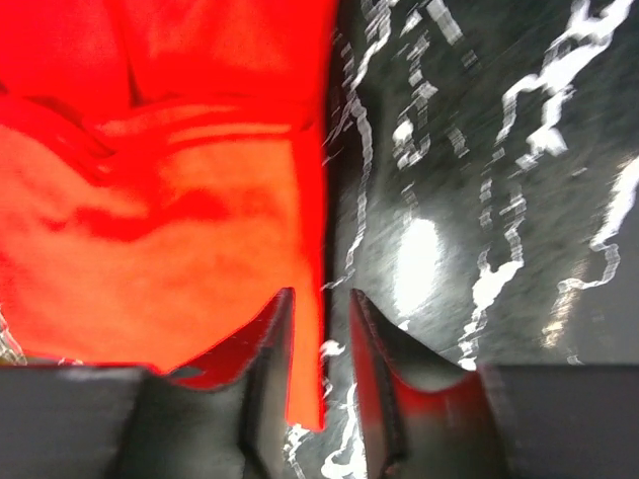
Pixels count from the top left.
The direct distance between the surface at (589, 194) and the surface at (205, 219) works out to 17.0 cm.
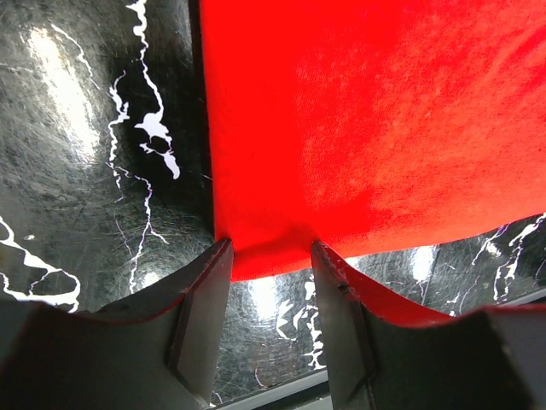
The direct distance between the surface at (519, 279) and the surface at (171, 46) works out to 29.7 cm.
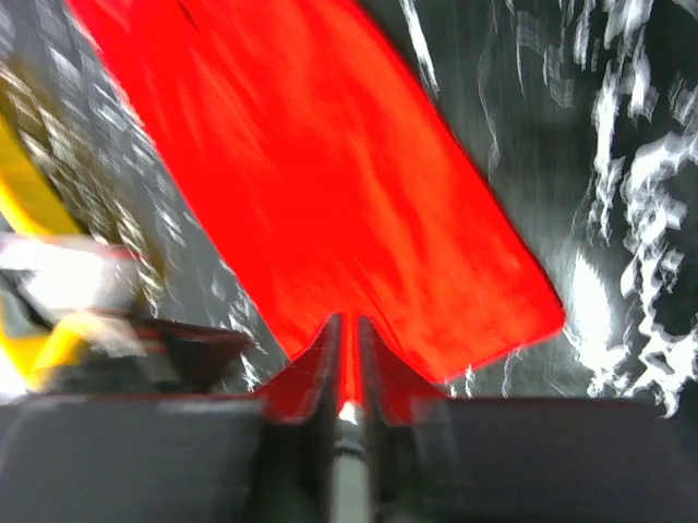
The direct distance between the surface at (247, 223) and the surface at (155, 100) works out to 14.2 cm.
